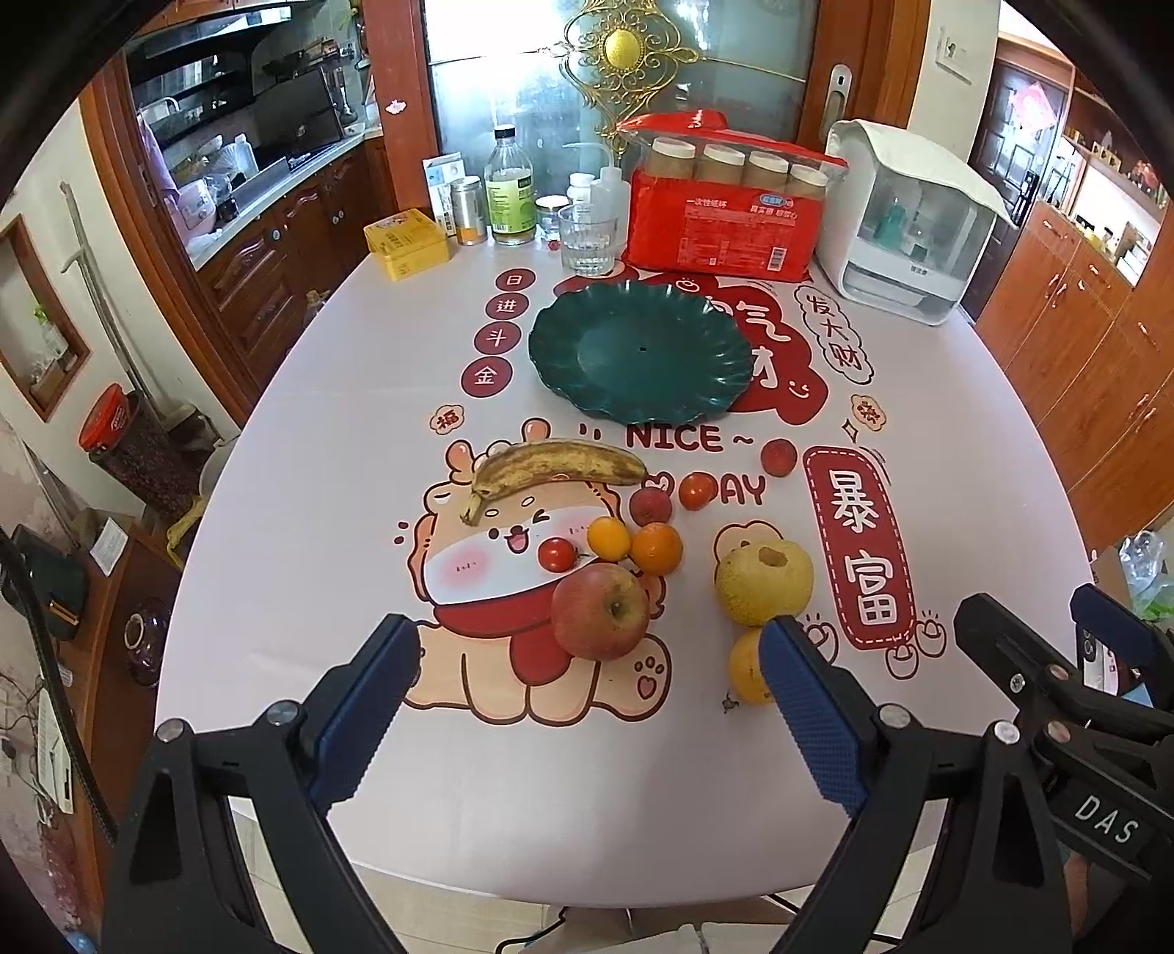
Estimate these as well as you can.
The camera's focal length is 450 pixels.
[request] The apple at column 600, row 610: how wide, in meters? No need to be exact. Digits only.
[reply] 0.07
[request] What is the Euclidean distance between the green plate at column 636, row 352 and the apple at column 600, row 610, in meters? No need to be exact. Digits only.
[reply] 0.31
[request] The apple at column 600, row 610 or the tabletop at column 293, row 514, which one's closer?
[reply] apple
